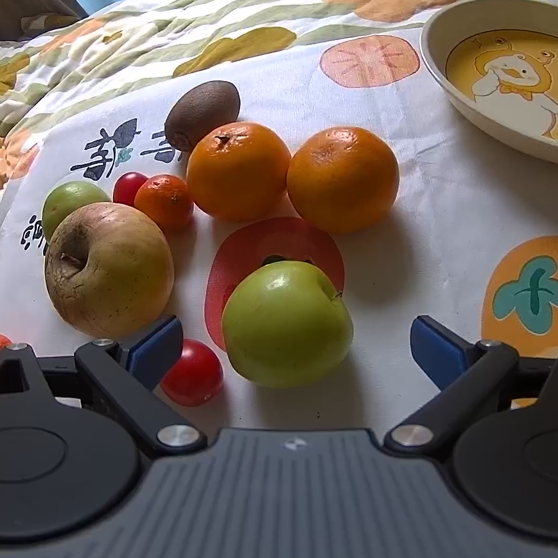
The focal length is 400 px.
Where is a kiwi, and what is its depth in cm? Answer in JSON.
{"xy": [209, 106], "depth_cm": 26.2}
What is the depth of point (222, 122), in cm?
26.5
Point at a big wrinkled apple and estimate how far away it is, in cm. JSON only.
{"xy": [108, 260], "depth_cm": 16.8}
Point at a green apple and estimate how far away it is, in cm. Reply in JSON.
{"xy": [286, 320], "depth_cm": 14.6}
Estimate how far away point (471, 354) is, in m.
0.095
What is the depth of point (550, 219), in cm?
18.9
